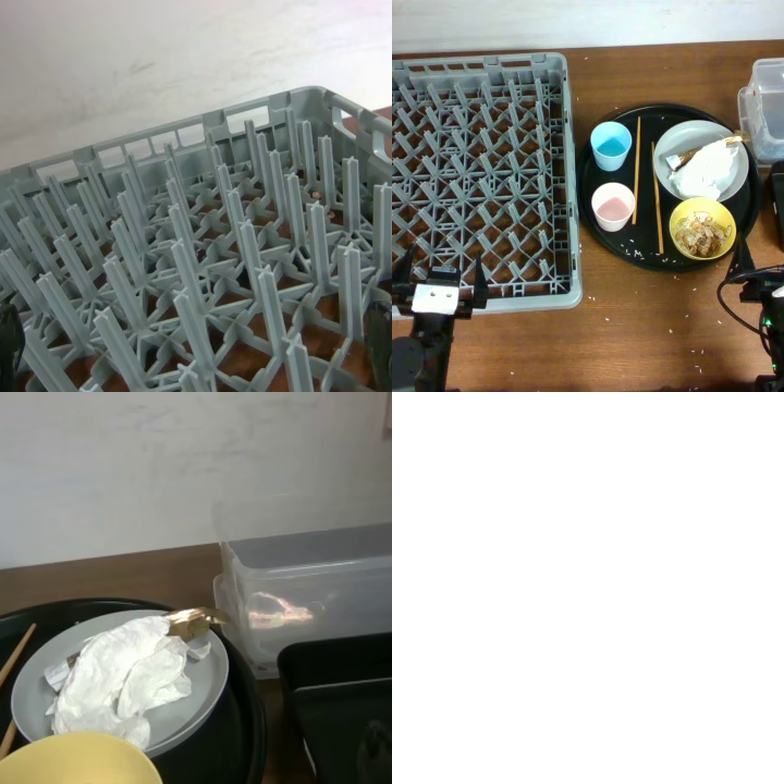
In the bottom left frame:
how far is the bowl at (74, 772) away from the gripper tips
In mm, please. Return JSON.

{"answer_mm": 193}

